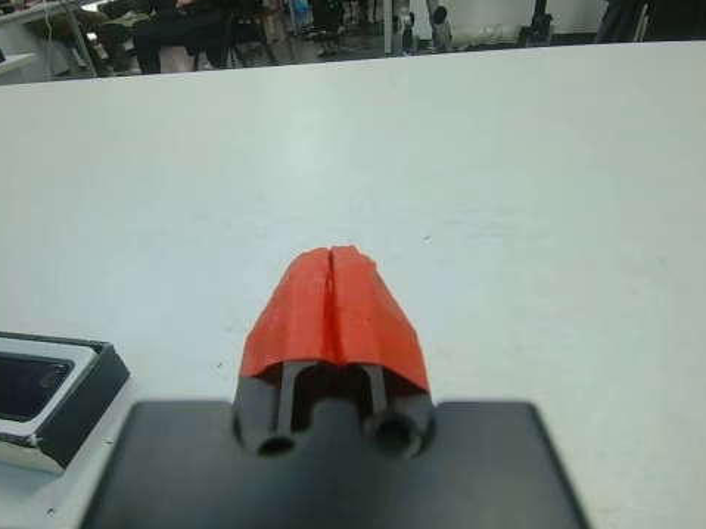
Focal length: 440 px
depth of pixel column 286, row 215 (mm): 293
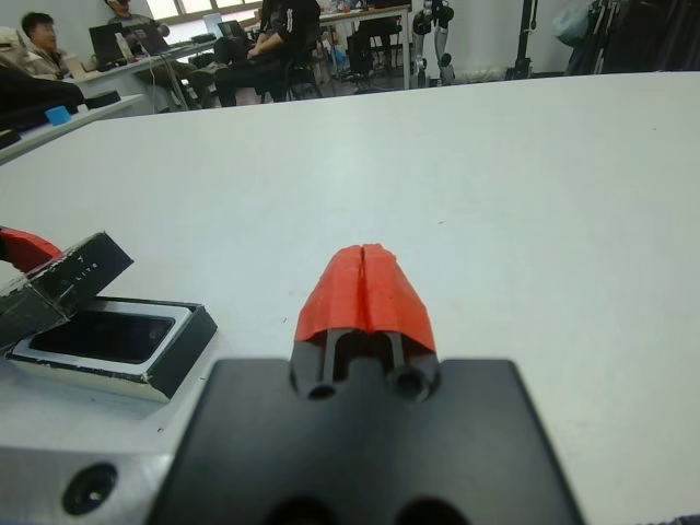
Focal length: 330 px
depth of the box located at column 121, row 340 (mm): 171
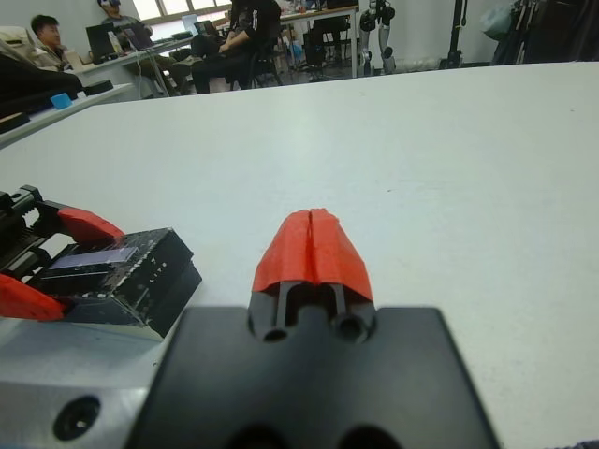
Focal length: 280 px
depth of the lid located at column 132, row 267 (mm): 151
